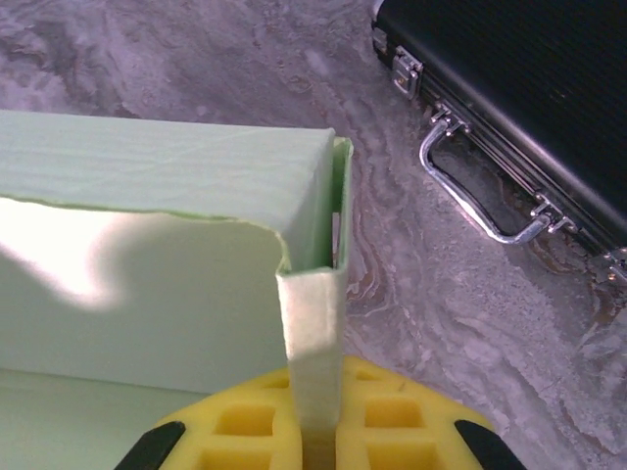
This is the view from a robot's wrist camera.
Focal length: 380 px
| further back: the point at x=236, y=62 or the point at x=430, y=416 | the point at x=236, y=62 |
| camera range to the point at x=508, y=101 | 0.237 metres |
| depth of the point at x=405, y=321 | 0.275 metres |
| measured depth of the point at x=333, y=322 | 0.052 metres |
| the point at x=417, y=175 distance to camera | 0.300 metres |
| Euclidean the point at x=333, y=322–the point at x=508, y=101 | 0.240 metres |
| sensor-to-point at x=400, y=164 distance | 0.305 metres |
